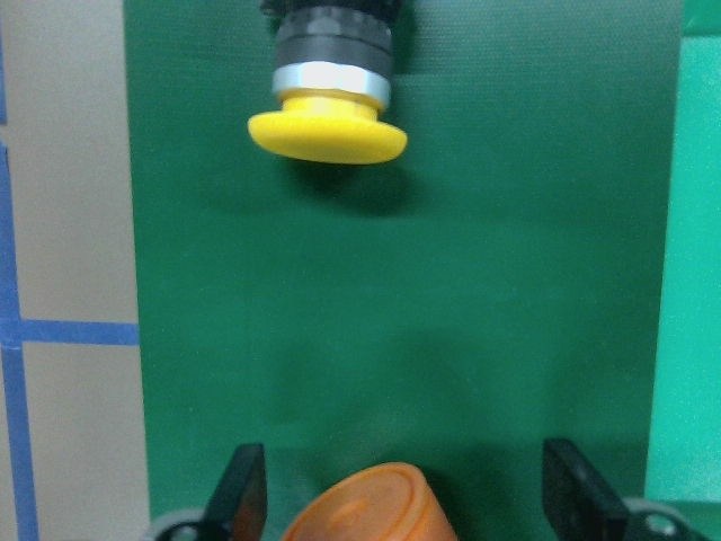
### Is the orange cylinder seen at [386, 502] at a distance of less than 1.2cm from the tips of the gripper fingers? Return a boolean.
False

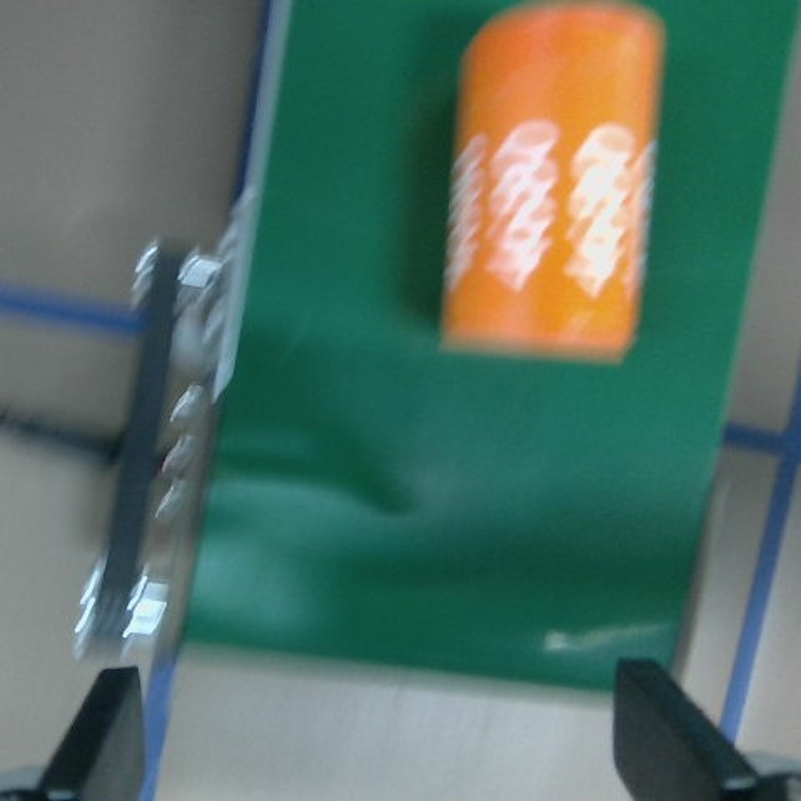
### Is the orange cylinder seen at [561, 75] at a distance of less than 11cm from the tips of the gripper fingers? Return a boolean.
False

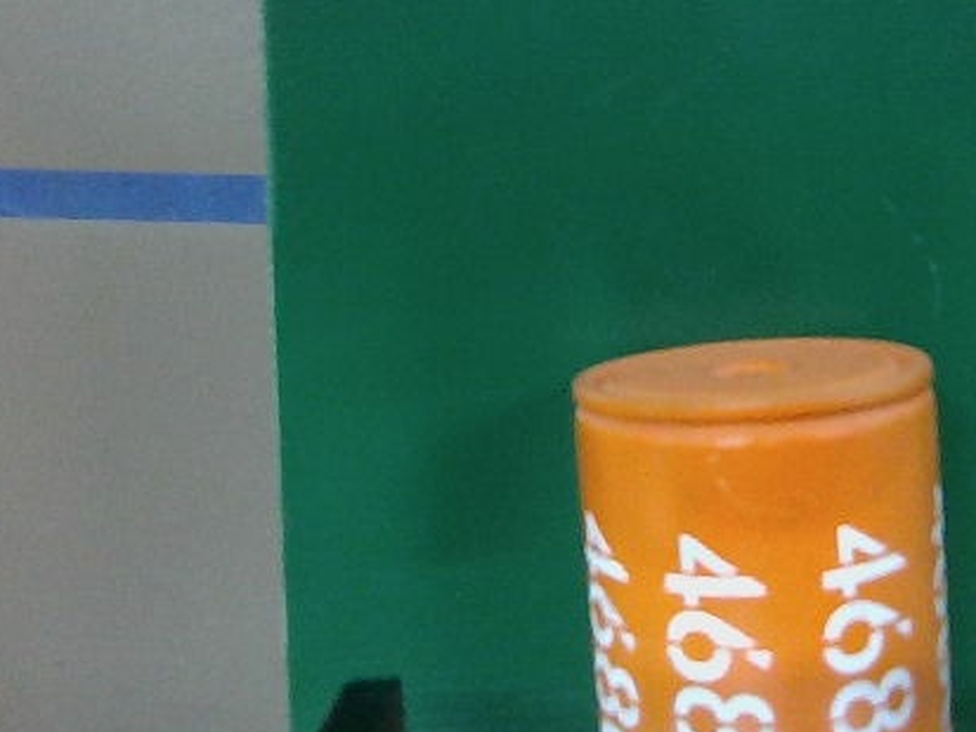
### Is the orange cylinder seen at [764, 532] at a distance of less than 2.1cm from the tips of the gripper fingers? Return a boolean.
False

